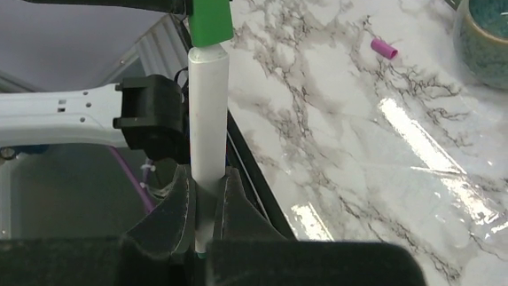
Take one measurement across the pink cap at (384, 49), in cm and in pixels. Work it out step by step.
Physical size ≈ 2.9 cm
Edges: (372, 42), (393, 55)
Size in pixels = √((393 − 372)² + (55 − 42)²) = 25 px
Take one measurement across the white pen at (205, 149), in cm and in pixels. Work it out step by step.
Physical size ≈ 1.1 cm
Edges: (191, 149), (225, 149)
Size in pixels = 225 − 191 = 34 px
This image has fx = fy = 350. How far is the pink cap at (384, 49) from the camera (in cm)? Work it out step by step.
Depth = focal length × physical size ÷ size in pixels = 350 × 2.9 ÷ 25 = 40.6 cm
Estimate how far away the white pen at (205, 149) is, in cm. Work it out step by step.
Depth = focal length × physical size ÷ size in pixels = 350 × 1.1 ÷ 34 = 11.3 cm
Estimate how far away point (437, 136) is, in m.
0.349
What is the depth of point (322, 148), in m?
0.410
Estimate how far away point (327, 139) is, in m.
0.410
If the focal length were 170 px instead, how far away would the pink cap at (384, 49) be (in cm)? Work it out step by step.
Depth = focal length × physical size ÷ size in pixels = 170 × 2.9 ÷ 25 = 19.7 cm
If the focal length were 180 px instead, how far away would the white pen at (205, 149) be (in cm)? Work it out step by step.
Depth = focal length × physical size ÷ size in pixels = 180 × 1.1 ÷ 34 = 5.8 cm
